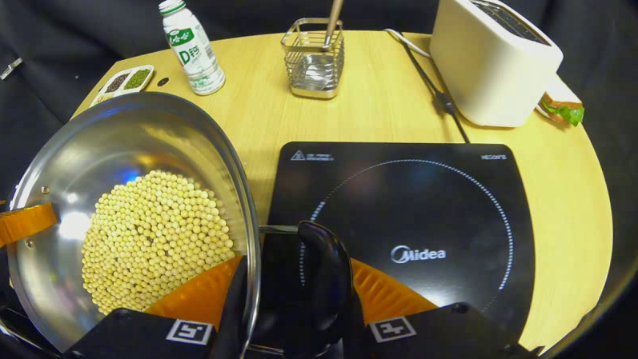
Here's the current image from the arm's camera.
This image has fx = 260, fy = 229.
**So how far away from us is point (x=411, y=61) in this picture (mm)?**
The camera is 418mm from point (x=411, y=61).

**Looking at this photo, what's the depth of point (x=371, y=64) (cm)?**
Around 42.0cm.

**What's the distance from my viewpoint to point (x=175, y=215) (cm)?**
It's 18.8cm away.

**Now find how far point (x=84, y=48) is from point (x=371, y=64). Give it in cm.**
About 87.4cm.

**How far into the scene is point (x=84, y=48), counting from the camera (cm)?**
Point (x=84, y=48) sits about 44.7cm away.

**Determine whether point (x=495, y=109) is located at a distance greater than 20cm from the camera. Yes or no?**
yes

